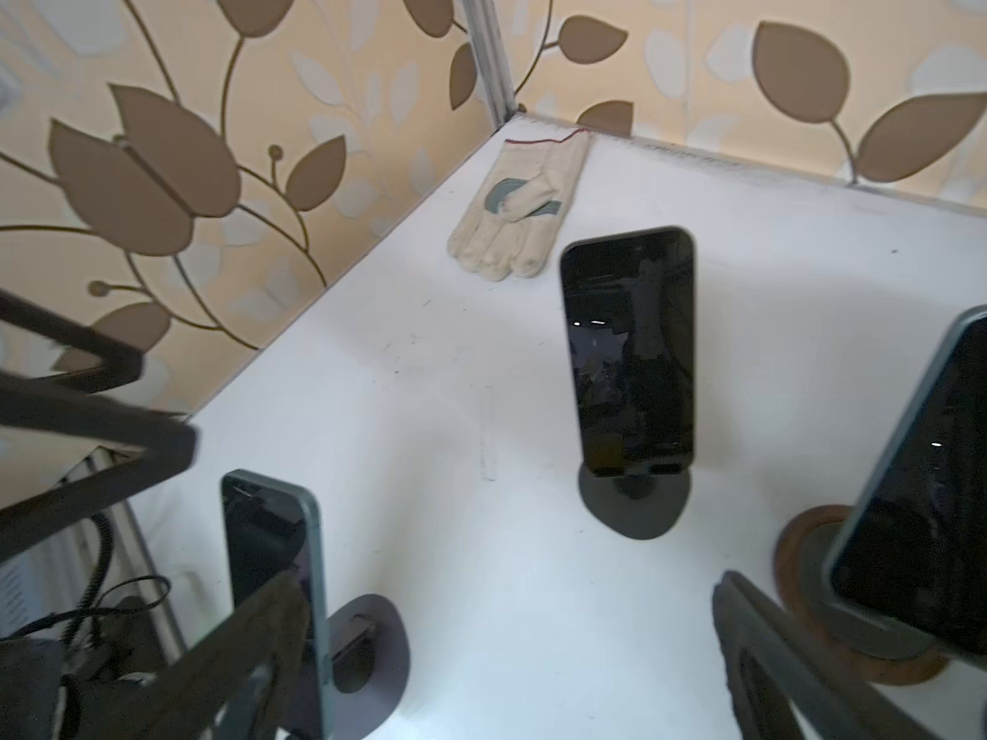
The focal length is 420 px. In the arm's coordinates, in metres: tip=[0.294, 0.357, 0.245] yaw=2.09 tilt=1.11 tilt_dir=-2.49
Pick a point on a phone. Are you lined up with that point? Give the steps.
Phone: at (961, 543)
Where the gripper would land if lowered straight down: (592, 661)
Error right in the picture ≈ 0.171 m
Error up in the picture ≈ 0.035 m
Picture right, in the arm's axes = (cos(yaw), sin(yaw)) = (cos(2.09), sin(2.09)) = (-0.496, 0.868)
Picture up, in the arm's axes = (-sin(yaw), cos(yaw)) = (-0.868, -0.496)
Move = error right * picture right + error up * picture up = 0.171 * (-0.496, 0.868) + 0.035 * (-0.868, -0.496) = (-0.115, 0.131) m
New position = tip + move = (0.294, 0.357) + (-0.115, 0.131) = (0.179, 0.488) m
Distance to move = sqrt((-0.115)^2 + 0.131^2) = 0.174 m
Lined up (within 0.02 m)? 0.174 >= 0.02, so no
